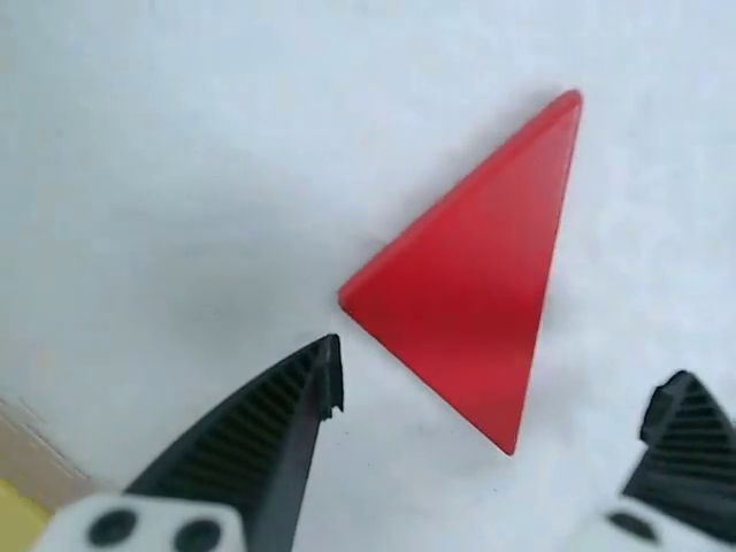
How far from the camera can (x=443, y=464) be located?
162 millimetres

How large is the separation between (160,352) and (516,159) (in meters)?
0.11

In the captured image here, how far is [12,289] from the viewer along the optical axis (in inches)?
5.52

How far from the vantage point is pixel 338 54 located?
0.11 meters

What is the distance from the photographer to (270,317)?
0.459 ft

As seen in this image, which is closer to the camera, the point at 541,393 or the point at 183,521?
the point at 183,521

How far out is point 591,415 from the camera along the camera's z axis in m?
0.15

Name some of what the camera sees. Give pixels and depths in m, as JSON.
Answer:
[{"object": "red triangle", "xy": [472, 276], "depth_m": 0.121}]

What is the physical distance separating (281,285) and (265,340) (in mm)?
18

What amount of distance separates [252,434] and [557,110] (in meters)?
0.09

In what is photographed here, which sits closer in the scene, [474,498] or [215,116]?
[215,116]

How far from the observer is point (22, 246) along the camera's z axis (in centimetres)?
13.5

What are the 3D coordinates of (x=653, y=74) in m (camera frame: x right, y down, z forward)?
(0.058, -0.043, 0.110)

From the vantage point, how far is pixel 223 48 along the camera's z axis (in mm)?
111

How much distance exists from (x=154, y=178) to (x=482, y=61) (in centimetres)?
8.0

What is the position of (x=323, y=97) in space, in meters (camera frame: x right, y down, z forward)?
(-0.013, -0.040, 0.115)

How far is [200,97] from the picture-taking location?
0.381 ft

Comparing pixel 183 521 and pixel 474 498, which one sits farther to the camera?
pixel 474 498
